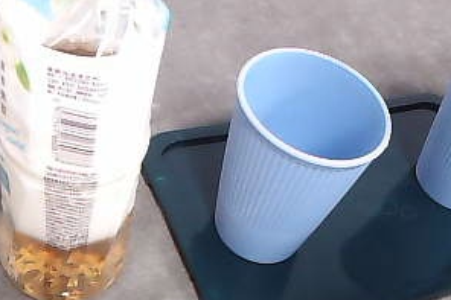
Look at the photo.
would the blue cup at (311, 122) be more than 0.18 m across
nope
Please tell me how long the blue cup at (311, 122) is. Report lengths in m.
0.117 m
If I'm looking through this camera, how far away is the tray at (389, 252) (m)?
0.444 m
What distance separates the blue cup at (311, 122) from the camera (m)?
0.401 m
